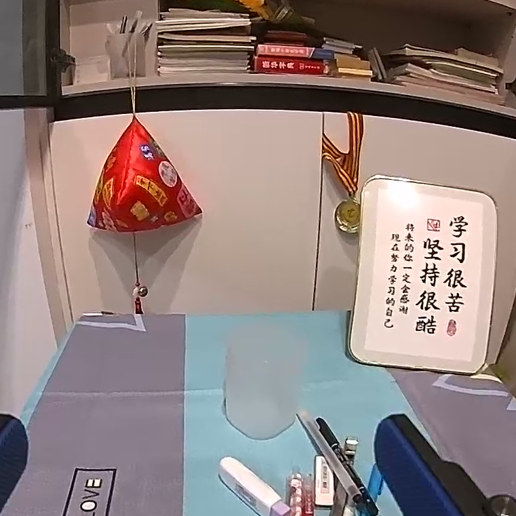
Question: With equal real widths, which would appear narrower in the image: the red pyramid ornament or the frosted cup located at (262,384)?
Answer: The red pyramid ornament

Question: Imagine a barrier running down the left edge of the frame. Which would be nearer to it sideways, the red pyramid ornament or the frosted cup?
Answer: The red pyramid ornament

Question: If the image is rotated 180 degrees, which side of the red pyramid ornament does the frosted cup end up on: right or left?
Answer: Left

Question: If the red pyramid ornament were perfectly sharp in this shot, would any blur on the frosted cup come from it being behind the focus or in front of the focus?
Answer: In front of the focus

